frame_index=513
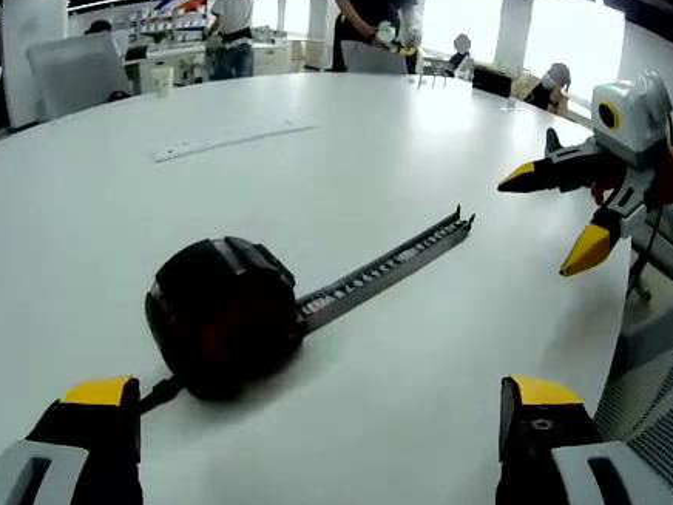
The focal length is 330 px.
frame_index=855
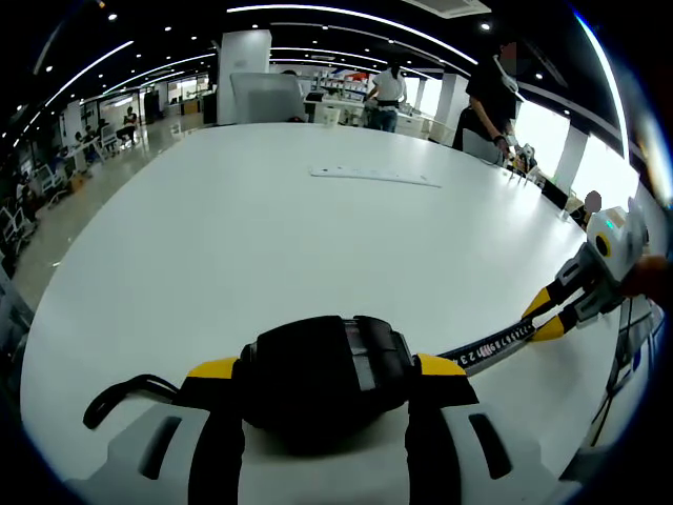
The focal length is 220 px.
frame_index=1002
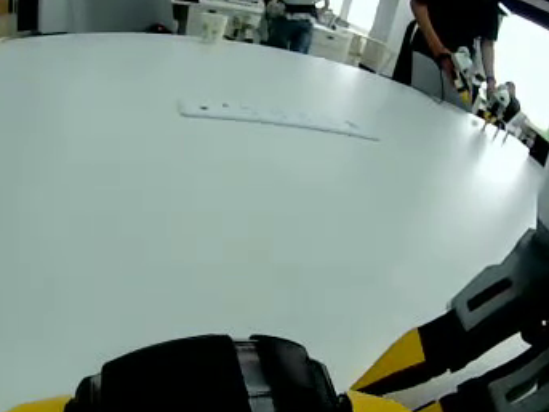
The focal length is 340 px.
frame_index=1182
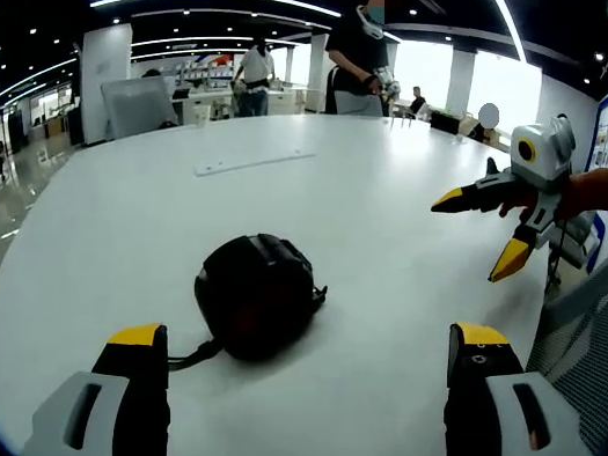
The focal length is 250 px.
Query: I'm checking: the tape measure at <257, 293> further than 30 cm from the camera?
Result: nope
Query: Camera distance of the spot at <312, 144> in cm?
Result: 72.0
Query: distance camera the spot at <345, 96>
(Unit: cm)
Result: 137.6
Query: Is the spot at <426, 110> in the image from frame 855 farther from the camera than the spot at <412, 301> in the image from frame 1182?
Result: yep
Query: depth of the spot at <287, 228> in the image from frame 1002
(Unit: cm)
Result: 27.3
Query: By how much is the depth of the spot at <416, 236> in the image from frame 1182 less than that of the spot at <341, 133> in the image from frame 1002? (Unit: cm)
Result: 15.7
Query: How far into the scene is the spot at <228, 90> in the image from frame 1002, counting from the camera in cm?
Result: 52.1
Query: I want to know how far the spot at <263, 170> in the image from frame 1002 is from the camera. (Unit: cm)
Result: 33.7
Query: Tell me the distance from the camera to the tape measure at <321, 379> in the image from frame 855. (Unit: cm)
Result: 6.7
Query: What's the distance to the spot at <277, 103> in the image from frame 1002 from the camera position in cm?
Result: 52.4
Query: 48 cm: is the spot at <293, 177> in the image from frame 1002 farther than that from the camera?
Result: nope
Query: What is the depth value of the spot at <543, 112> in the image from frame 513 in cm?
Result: 139.5
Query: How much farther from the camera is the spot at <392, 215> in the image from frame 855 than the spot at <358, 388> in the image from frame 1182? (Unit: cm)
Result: 16.5
